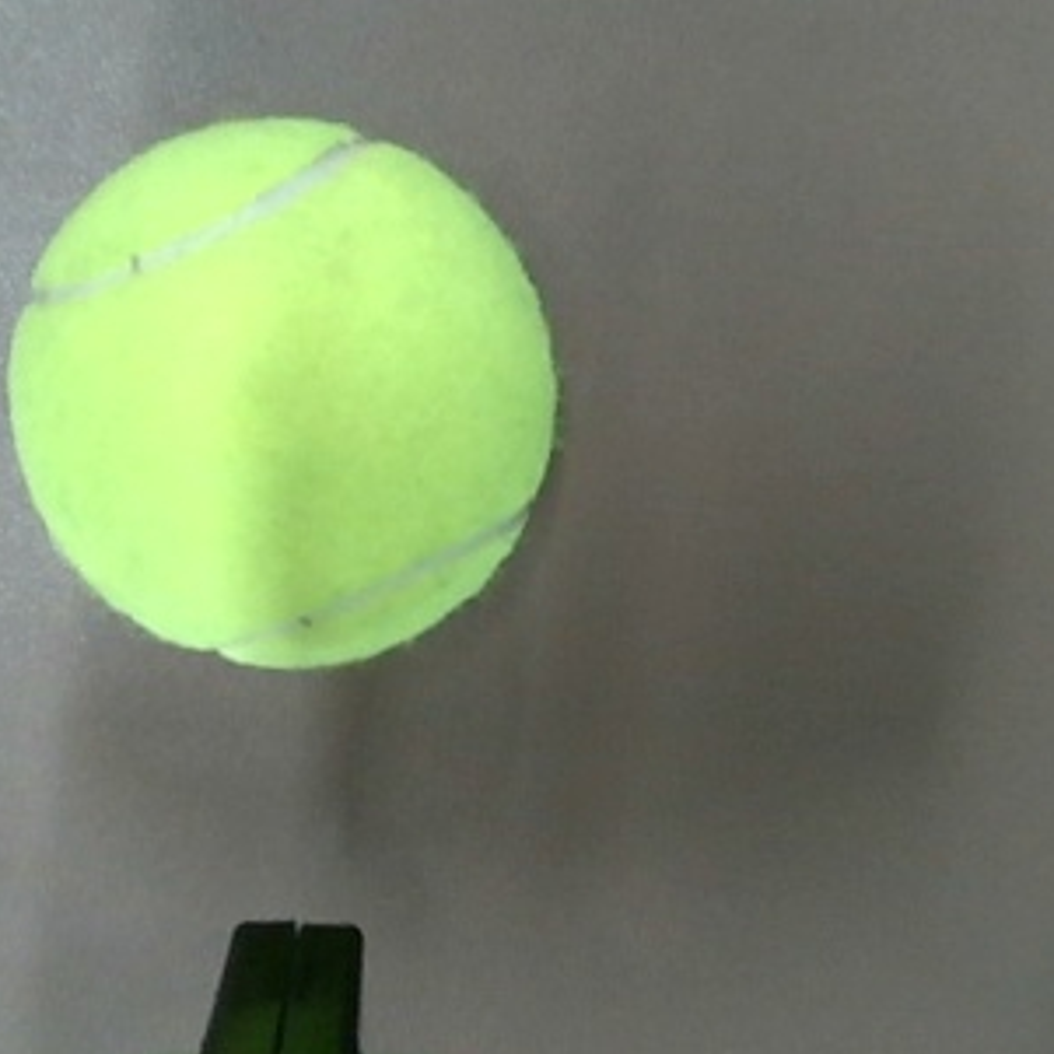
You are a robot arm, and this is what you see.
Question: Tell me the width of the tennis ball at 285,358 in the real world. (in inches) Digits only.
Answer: 2.7

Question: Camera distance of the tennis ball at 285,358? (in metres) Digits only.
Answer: 0.162

